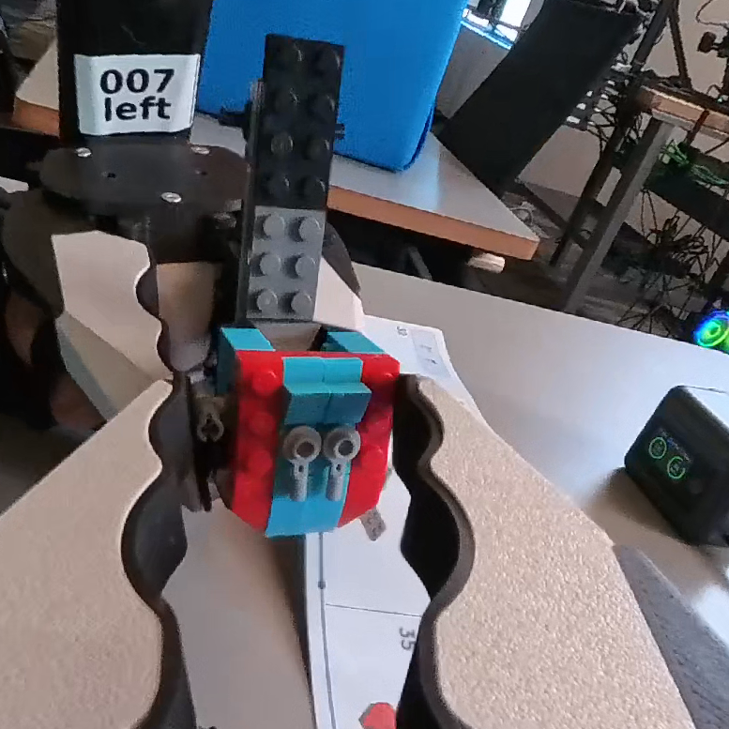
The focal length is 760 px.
Guess how far the black power box at x=710, y=463 is from the lens. Measure in inches. Spell it out.
Sixteen inches
Which sits in front relative to the camera, the instruction booklet at x=364, y=610 or point x=83, y=4?
Point x=83, y=4
What depth would a depth sensor at the camera report for point x=145, y=364? Measure in inches. Spell it out.
Seven inches
